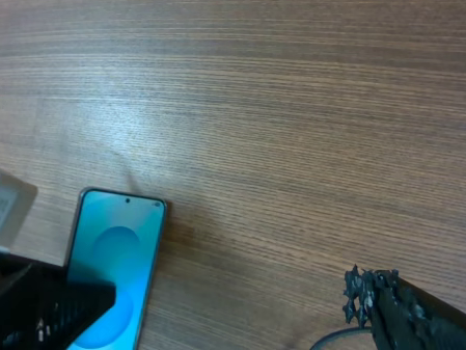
Where does the phone @ 116,235 sit, left or right, with respect to the gripper?
=> left
How deep is the phone @ 116,235 relative to the fingertips, in the gripper's pointing direction?
=> about 5.3 inches
